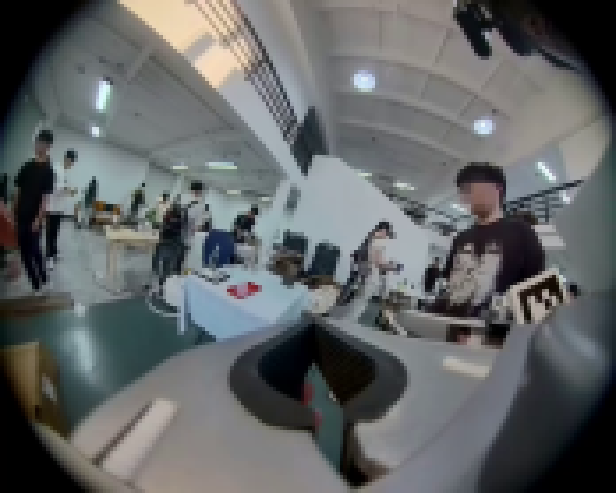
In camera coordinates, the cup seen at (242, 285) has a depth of 0.70 metres.
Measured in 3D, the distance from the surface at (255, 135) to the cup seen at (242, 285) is 2.21 metres.
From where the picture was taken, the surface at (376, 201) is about 3.49 metres away.
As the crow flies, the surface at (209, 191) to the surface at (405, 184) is 9.38 metres.
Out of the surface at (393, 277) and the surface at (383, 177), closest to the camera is the surface at (393, 277).
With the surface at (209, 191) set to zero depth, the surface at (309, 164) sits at -1.38 metres.
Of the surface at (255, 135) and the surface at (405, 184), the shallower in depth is the surface at (255, 135).
